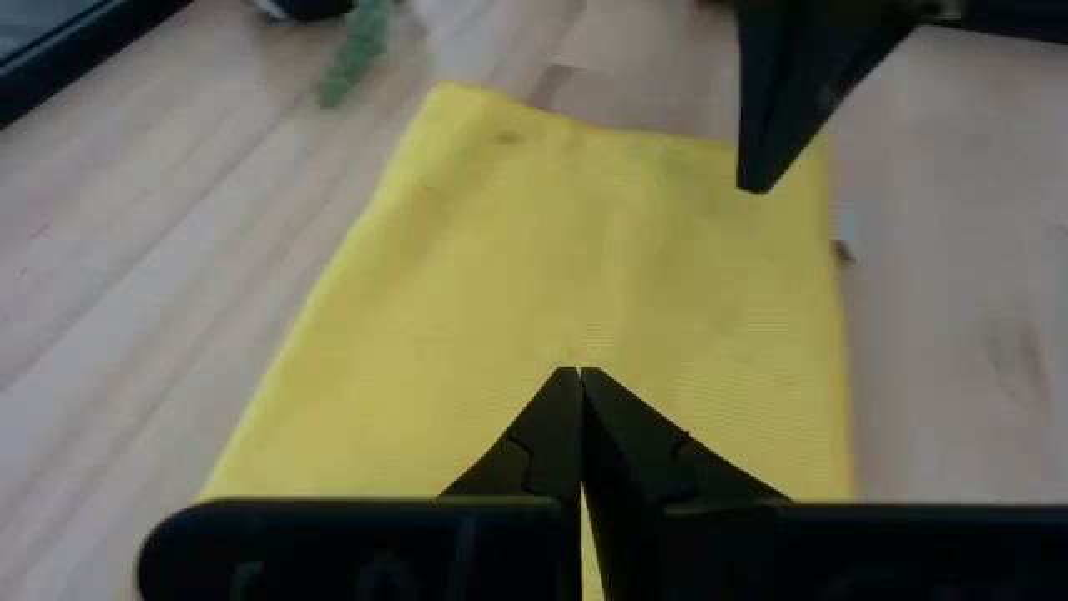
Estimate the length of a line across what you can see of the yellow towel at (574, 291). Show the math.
Actual span ≈ 20.7 cm
Edge pixels: (315, 291), (837, 292)
Span in pixels = √((837 − 315)² + (292 − 291)²) = 522 px
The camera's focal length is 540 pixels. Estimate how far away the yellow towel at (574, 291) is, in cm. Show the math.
Depth = focal length × actual span / span in pixels = 540 × 20.7 / 522 = 21.4 cm
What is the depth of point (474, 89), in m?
0.29
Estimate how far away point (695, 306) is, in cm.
20.8
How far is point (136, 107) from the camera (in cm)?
29.2
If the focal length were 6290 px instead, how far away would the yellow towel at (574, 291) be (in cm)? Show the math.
Depth = focal length × actual span / span in pixels = 6290 × 20.7 / 522 = 249.4 cm
